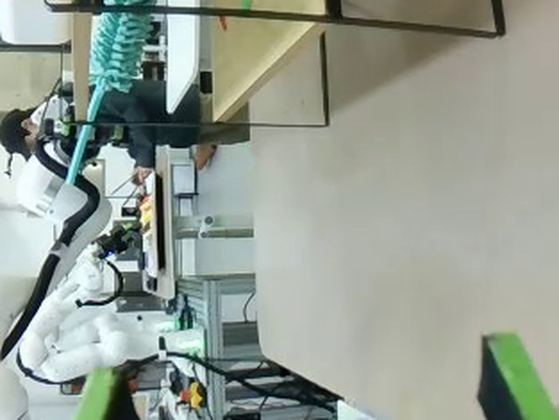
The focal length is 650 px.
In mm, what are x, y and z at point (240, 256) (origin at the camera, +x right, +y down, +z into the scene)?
(-197, 234, 3220)

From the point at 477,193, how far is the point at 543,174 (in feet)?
0.309

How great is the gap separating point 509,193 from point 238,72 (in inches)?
13.26

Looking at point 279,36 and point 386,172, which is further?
point 386,172

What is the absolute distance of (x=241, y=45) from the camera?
2.206 feet

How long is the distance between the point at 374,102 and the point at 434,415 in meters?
0.360

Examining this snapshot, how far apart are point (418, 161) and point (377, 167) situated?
3.68 inches

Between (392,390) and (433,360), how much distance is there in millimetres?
105

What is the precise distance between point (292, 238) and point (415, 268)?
40.4cm

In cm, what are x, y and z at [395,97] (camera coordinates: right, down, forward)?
(12.8, -12.3, 69.0)

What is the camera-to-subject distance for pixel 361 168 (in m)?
0.784

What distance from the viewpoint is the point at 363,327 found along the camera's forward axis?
2.614ft

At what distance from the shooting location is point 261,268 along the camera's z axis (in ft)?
4.038

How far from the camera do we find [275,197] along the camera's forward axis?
3.714 ft

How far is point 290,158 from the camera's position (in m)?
1.039

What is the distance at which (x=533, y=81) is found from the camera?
18.48 inches

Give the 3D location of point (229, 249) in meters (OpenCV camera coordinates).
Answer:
(-0.250, 0.198, 3.213)

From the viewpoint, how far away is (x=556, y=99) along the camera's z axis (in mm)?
447

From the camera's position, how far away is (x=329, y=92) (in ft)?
2.866
